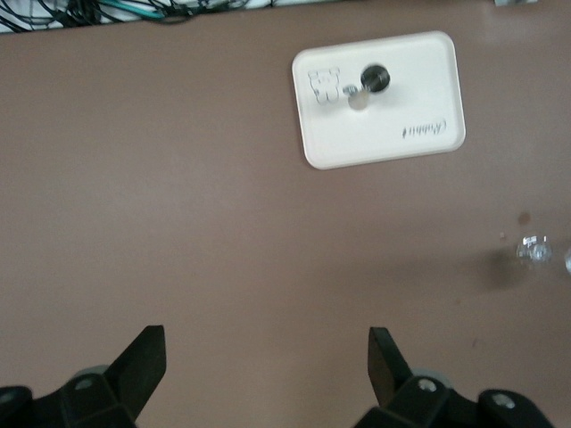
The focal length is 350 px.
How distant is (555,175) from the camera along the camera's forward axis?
66.7 centimetres

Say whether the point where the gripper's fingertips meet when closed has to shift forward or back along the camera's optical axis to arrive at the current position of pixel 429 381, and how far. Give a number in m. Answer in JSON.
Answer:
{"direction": "back", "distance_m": 0.058}

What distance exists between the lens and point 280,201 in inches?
25.96

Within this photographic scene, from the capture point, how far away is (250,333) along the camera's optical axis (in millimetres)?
669

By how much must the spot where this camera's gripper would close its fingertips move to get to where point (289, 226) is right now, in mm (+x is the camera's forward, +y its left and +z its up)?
(497, -13, 45)

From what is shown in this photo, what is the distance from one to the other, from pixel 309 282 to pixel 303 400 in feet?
0.78

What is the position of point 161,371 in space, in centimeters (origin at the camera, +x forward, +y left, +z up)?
(14.8, 5.5, -6.6)

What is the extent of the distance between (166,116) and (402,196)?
0.47m

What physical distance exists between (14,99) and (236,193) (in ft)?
1.48

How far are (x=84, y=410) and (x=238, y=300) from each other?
1.924 feet

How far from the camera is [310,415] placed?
67.7cm

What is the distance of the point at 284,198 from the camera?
0.66 m

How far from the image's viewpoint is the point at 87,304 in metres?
0.66

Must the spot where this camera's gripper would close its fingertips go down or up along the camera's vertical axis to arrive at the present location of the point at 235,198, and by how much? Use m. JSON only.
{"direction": "up", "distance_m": 0.099}

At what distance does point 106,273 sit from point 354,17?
0.68 m

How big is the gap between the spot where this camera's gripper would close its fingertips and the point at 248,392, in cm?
58.5

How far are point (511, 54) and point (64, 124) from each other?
33.84 inches

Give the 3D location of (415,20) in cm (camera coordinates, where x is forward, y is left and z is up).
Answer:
(64.9, -24.0, 37.5)

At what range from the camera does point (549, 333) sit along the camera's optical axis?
680 mm

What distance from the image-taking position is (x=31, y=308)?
0.66m

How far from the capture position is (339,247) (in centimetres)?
66.5

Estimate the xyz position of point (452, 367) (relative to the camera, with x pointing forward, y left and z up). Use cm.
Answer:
(67.8, -32.5, -29.7)
